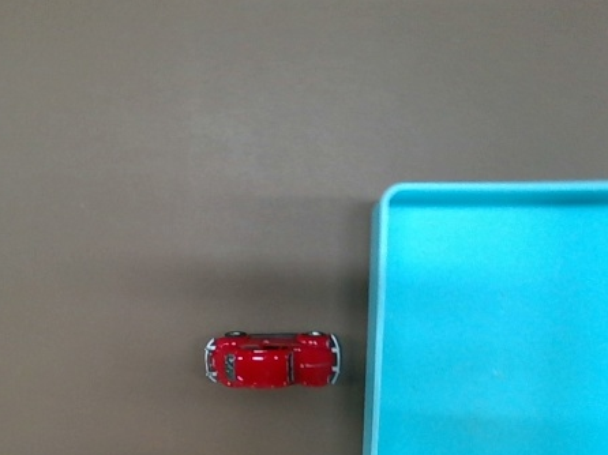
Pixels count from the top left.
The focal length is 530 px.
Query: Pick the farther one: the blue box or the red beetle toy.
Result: red beetle toy
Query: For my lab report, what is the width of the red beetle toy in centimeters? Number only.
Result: 4.7
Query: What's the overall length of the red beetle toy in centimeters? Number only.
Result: 11.5
